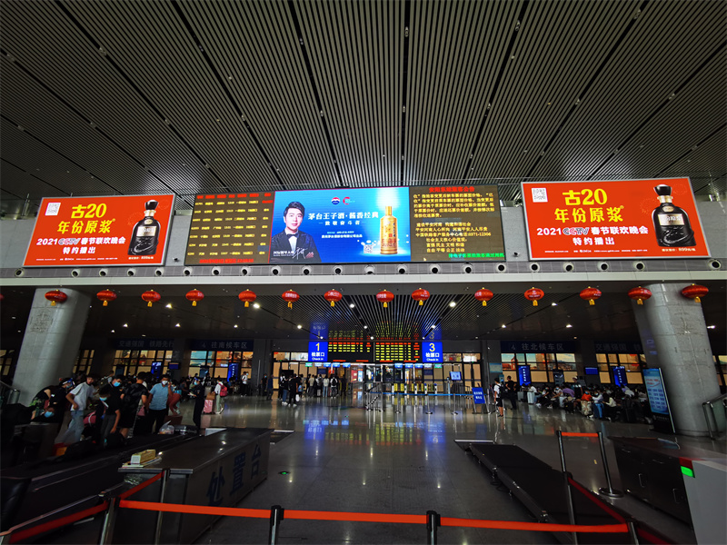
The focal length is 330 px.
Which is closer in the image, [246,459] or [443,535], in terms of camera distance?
[443,535]

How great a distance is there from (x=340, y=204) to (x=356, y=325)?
10.5m

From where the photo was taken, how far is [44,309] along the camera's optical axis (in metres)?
9.22

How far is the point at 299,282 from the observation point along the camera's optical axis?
27.7 ft

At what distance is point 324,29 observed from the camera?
5.96 meters

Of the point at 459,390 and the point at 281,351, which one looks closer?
the point at 459,390

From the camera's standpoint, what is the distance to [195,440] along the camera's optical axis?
14.4 feet

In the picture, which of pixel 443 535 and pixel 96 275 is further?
pixel 96 275

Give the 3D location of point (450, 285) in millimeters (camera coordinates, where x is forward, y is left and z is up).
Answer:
(8422, -2194, -333)

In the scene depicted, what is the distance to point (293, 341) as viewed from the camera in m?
26.1

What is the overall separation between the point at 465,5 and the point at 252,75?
4.19 meters

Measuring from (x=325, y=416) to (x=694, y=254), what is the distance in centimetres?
1145

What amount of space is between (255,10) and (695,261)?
1080 centimetres

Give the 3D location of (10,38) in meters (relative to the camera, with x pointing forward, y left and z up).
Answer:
(6.10, 6.46, 4.28)

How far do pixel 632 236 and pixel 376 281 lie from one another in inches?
243

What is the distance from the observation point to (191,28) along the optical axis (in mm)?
5957

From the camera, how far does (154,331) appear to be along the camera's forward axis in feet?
76.1

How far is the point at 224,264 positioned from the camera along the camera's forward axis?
8586mm

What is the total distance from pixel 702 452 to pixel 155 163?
1215cm

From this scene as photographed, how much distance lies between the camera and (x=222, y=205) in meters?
8.86

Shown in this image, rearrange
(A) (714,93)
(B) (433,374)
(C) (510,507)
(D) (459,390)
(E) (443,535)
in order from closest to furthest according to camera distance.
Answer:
1. (E) (443,535)
2. (C) (510,507)
3. (A) (714,93)
4. (D) (459,390)
5. (B) (433,374)

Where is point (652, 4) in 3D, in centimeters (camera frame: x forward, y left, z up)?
(547, -474, 441)

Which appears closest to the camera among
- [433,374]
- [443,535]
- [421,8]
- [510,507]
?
[443,535]
